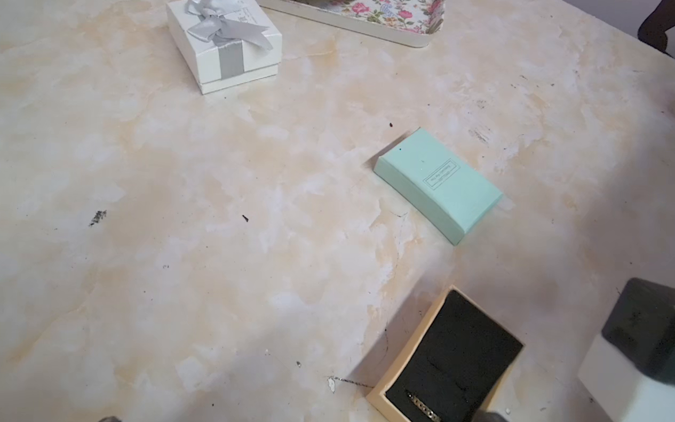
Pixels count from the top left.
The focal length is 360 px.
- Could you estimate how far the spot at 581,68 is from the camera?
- 16.8 inches.
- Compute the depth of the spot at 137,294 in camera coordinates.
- 7.9 inches.
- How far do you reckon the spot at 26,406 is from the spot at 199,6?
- 11.3 inches.
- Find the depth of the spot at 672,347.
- 5.0 inches.
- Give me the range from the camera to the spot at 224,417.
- 7.0 inches.
